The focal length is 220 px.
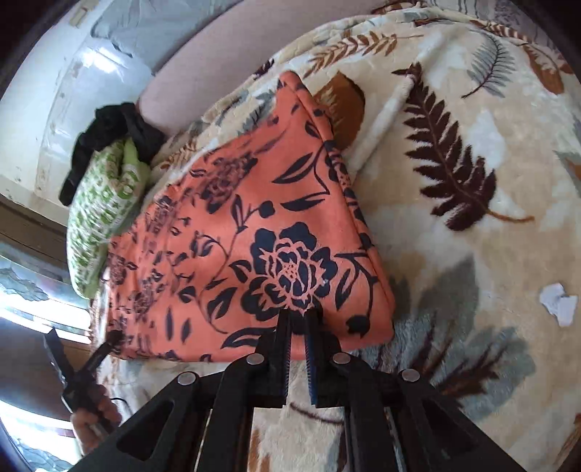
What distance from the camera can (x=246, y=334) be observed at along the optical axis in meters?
0.139

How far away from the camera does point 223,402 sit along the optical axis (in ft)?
0.180

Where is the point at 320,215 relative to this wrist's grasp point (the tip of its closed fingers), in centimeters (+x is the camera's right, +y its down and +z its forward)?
(1.5, -6.1, 0.4)

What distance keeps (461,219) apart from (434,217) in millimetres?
19

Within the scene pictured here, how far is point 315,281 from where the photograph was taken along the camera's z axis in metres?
0.125

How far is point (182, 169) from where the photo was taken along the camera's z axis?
14.54 inches

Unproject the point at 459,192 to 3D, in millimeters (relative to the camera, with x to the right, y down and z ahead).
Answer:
(108, -41, 112)

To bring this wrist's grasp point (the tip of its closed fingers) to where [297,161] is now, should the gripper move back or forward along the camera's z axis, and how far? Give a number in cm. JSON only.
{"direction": "forward", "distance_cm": 2.3}

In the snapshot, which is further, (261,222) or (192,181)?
(192,181)

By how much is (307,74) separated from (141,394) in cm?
55.0

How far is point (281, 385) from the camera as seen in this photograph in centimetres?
6.8

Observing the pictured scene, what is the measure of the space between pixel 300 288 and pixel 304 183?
0.070 m

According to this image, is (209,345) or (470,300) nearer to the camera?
(470,300)

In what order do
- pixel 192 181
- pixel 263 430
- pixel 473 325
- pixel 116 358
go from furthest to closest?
pixel 116 358
pixel 192 181
pixel 263 430
pixel 473 325

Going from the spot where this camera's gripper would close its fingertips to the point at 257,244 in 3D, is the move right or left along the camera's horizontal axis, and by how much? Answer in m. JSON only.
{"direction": "left", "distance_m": 0.027}

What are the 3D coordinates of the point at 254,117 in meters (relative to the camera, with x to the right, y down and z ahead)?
(-0.058, -0.204, 0.278)

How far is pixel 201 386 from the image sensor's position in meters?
0.066

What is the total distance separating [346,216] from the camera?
124mm

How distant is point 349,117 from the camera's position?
0.187m

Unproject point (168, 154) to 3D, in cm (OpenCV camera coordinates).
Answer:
(-29.8, -24.2, 42.6)

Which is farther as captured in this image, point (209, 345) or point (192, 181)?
point (192, 181)

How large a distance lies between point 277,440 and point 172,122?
0.577 metres

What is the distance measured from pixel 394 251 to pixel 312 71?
301 mm

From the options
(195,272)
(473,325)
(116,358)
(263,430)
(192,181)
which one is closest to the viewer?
(473,325)

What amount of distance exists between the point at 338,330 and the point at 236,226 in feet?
0.369

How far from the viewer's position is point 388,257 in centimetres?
13.0

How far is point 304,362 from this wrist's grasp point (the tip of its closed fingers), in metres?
0.036
